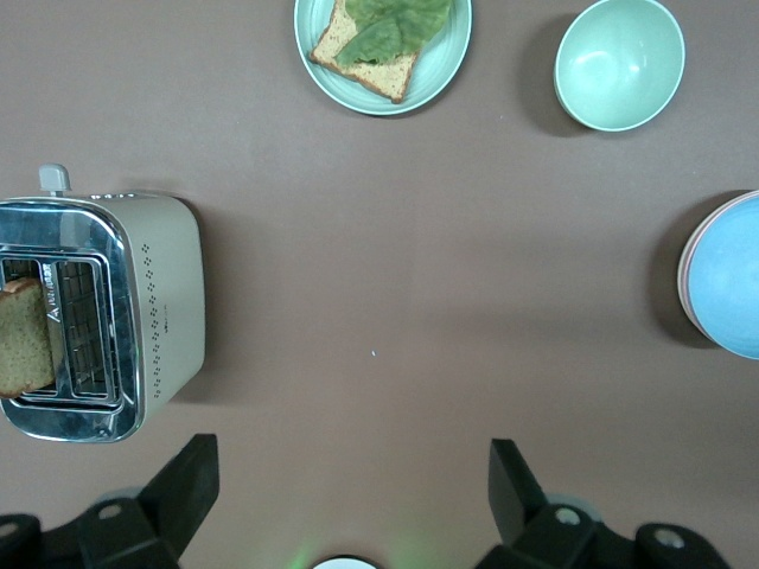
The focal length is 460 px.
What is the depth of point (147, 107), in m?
0.56
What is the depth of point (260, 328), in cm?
62.2
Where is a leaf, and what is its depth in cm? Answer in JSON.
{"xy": [394, 29], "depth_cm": 49.5}
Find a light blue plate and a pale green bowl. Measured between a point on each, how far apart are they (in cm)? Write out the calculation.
Light blue plate: pixel (718, 281), depth: about 56.4 cm
Pale green bowl: pixel (620, 59), depth: about 51.8 cm
Difference in the image plane: about 29.0 cm
Depth difference = 56.4 - 51.8 = 4.6 cm
Total distance = sqrt(difference in the image plane^2 + depth difference^2) = sqrt(29.0^2 + 4.6^2) = 29.4 cm
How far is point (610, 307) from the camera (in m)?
0.60
